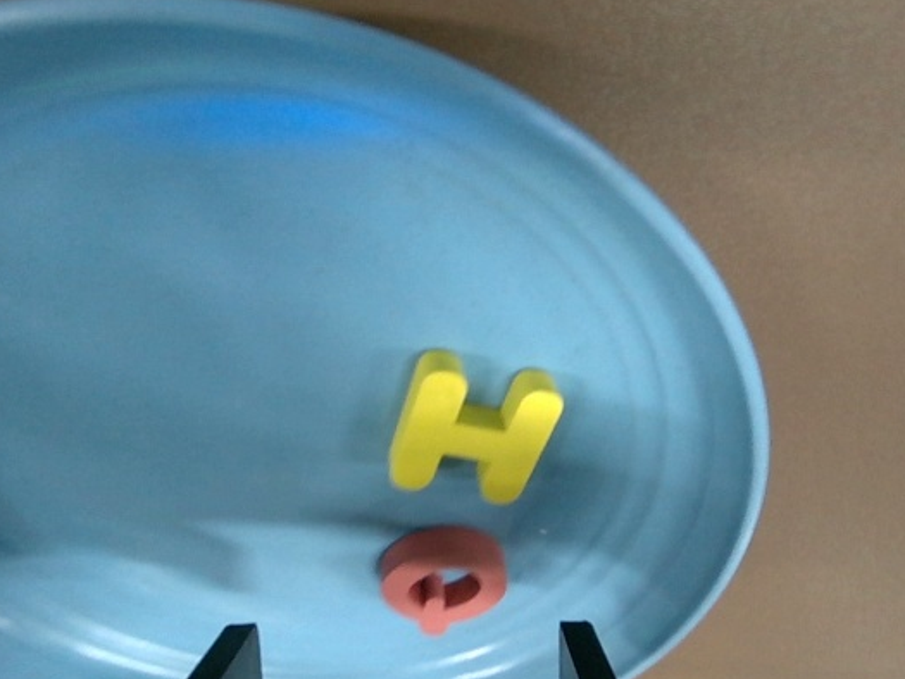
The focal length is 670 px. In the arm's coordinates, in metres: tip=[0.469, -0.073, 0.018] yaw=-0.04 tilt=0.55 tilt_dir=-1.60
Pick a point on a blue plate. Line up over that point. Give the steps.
Blue plate: at (157, 330)
Where the gripper would land: (410, 604)
Gap right in the picture ~ -0.044 m
Gap up in the picture ~ 0.081 m
Picture right, in the arm's axes = (cos(yaw), sin(yaw)) = (cos(-0.04), sin(-0.04)) = (0.999, -0.040)
Picture up, in the arm's axes = (-sin(yaw), cos(yaw)) = (0.040, 0.999)
Move = gap right * picture right + gap up * picture up = -0.044 * (0.999, -0.040) + 0.081 * (0.040, 0.999) = (-0.041, 0.083) m
New position = tip + move = (0.469, -0.073) + (-0.041, 0.083) = (0.428, 0.010) m
Length of the move = sqrt((-0.041)**2 + 0.083**2) = 0.093 m
Lined up already (within 0.02 m)? 0.093 >= 0.02, so no
